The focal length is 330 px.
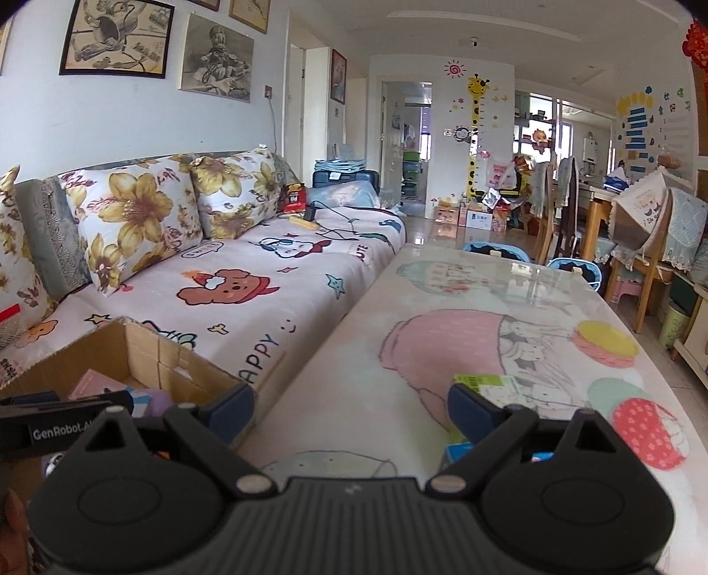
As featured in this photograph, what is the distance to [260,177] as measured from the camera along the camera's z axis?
1.265 meters

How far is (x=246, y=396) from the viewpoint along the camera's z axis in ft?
0.381

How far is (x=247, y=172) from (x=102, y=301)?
790 millimetres

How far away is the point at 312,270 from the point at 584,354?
70.4cm

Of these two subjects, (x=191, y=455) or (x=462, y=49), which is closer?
(x=191, y=455)

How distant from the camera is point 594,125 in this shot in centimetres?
338.1

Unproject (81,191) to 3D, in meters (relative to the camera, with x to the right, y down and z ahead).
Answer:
(-0.697, -0.308, 0.595)

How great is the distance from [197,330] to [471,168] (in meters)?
3.698

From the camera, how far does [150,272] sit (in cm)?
81.2

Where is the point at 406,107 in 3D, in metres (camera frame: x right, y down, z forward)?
(0.762, -2.877, 4.015)

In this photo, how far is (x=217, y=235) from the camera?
44.89 inches

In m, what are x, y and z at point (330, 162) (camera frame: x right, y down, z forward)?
(-0.124, -0.838, 1.747)

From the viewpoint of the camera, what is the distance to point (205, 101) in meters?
1.195

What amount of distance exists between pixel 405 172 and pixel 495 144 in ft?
5.400

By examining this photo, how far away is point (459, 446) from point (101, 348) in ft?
1.196

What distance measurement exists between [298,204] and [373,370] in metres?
1.393

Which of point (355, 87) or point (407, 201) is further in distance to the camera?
point (407, 201)

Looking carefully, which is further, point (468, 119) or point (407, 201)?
point (407, 201)

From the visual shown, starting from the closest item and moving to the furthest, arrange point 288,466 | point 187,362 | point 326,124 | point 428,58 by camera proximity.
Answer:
point 288,466 → point 187,362 → point 326,124 → point 428,58

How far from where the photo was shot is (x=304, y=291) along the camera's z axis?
0.762m

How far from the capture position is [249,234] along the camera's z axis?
1.251 meters

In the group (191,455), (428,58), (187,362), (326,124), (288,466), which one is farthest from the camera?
(428,58)

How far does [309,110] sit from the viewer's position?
95.72 inches
